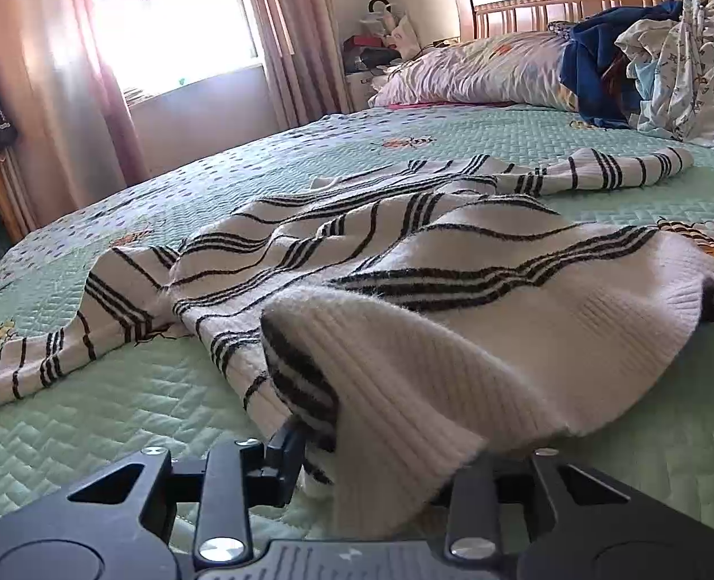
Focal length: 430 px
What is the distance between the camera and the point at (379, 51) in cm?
~240 centimeters.
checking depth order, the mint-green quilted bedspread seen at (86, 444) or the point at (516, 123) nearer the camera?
The mint-green quilted bedspread seen at (86, 444).
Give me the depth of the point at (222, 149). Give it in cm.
~245 centimeters.
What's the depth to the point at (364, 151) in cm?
~89 centimeters.
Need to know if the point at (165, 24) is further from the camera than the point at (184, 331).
Yes.
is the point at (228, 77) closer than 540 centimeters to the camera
Yes.
